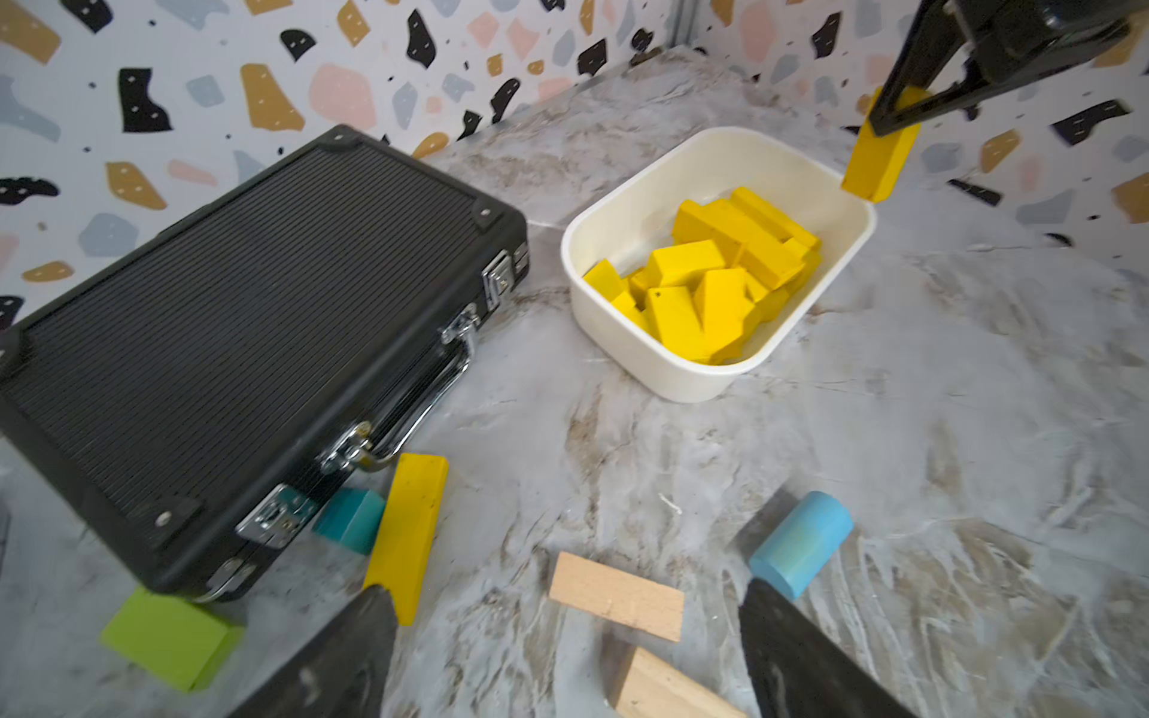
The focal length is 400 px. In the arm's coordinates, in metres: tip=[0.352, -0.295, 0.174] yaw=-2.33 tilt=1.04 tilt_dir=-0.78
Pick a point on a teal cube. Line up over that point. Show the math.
Teal cube: at (352, 518)
Where the gripper would land: (556, 630)
Gap right in the image ≈ -0.113 m
Gap up in the image ≈ 0.048 m
Image right, in the arm's axes = (cos(yaw), sin(yaw)) = (cos(-2.33), sin(-2.33)) = (-0.688, -0.725)
Image up, in the arm's axes = (-sin(yaw), cos(yaw)) = (0.725, -0.688)
Move = gap right × image right + gap up × image up = -0.113 × (-0.688, -0.725) + 0.048 × (0.725, -0.688) = (0.113, 0.049) m
Target = tip + move = (0.352, -0.295) + (0.113, 0.049) = (0.465, -0.246) m
Length of the move = √(0.113² + 0.049²) = 0.123 m
Lined up to begin with (within 0.02 m)? 0.123 ≥ 0.02, so no
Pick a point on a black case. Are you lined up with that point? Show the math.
Black case: at (249, 324)
Where the gripper would land: (556, 630)
Gap right in the image ≈ -0.194 m
Gap up in the image ≈ 0.151 m
Image right, in the arm's axes = (cos(yaw), sin(yaw)) = (cos(-2.33), sin(-2.33)) = (-0.688, -0.725)
Image up, in the arm's axes = (-sin(yaw), cos(yaw)) = (0.725, -0.688)
Move = gap right × image right + gap up × image up = -0.194 × (-0.688, -0.725) + 0.151 × (0.725, -0.688) = (0.243, 0.037) m
Target = tip + move = (0.352, -0.295) + (0.243, 0.037) = (0.595, -0.258) m
Length of the move = √(0.243² + 0.037²) = 0.246 m
Lined up (within 0.02 m)? 0.246 ≥ 0.02, so no
